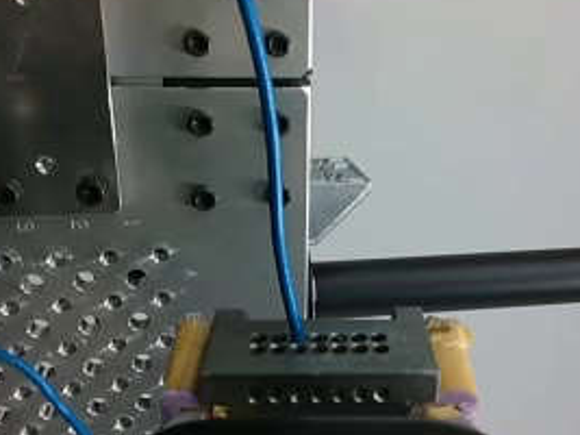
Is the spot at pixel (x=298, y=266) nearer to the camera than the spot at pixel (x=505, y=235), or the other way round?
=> spot at pixel (x=298, y=266)
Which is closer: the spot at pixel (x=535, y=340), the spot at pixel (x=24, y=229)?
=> spot at pixel (x=24, y=229)
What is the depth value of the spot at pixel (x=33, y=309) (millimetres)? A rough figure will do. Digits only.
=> 270
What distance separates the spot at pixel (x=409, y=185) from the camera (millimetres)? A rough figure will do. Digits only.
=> 322
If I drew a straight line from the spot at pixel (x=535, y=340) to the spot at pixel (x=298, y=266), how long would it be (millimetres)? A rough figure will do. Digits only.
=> 171
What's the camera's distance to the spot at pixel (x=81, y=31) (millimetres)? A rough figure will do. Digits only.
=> 238
